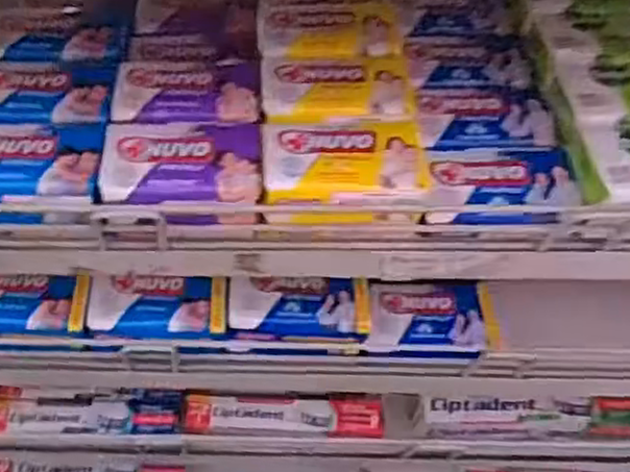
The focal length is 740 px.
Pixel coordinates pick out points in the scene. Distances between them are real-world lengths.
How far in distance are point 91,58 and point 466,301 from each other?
1.007 feet

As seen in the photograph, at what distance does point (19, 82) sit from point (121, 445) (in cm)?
34.1

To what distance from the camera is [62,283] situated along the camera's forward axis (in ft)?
1.562

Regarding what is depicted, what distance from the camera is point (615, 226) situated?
1.380 feet

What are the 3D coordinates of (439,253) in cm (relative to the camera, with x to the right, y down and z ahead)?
(6.6, 1.0, 43.8)

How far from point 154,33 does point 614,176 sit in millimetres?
279

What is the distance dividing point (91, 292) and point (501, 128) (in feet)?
0.900

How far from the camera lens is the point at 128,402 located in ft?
2.029

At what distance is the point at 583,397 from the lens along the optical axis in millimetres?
657

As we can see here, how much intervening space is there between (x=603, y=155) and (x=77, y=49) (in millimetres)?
292

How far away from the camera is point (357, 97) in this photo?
41.9 centimetres

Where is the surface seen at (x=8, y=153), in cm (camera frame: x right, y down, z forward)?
(-16.2, -4.4, 37.1)

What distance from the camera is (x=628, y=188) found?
40.1 centimetres

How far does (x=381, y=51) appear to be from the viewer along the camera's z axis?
0.450 m

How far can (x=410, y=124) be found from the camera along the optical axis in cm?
41.5

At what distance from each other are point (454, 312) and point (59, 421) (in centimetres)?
33.3

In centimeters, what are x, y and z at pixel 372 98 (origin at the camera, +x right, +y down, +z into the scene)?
(2.8, -7.5, 42.0)

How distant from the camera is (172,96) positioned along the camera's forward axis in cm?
41.1
